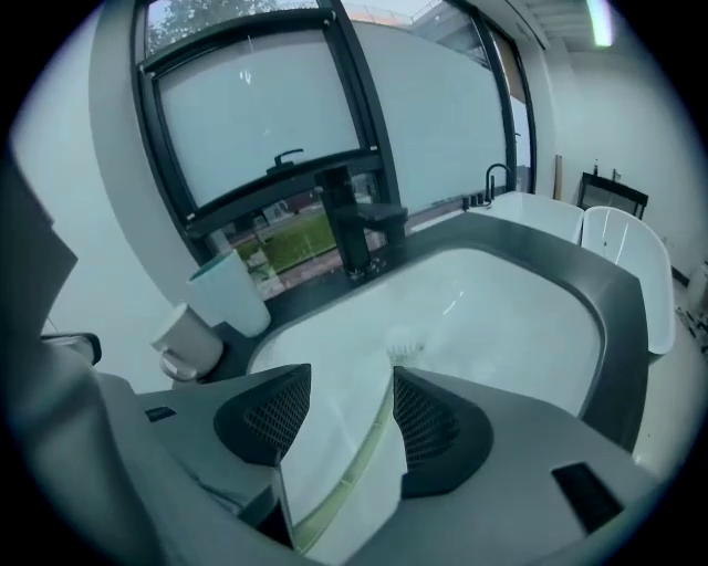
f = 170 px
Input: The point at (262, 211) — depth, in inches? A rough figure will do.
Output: 28 in
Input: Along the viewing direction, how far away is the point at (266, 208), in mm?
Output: 727 mm
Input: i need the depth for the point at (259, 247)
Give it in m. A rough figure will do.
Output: 0.80 m
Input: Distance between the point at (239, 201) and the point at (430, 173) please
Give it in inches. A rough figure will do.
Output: 46 in
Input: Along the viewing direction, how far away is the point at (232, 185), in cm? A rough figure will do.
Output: 61 cm
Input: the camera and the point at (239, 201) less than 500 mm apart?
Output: no
